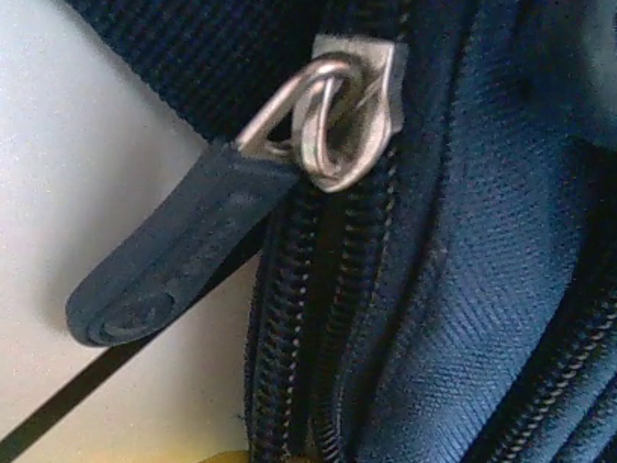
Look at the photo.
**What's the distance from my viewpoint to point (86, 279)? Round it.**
Looks like 6cm.

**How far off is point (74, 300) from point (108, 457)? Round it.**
I get 3cm.

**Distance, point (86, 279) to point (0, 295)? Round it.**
Approximately 1cm.

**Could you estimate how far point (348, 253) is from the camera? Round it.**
It's about 7cm away.

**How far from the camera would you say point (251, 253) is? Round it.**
Roughly 7cm.

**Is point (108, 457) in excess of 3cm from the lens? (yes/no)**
Yes

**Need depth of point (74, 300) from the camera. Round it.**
The depth is 6cm.

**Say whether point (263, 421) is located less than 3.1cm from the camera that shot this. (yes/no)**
No

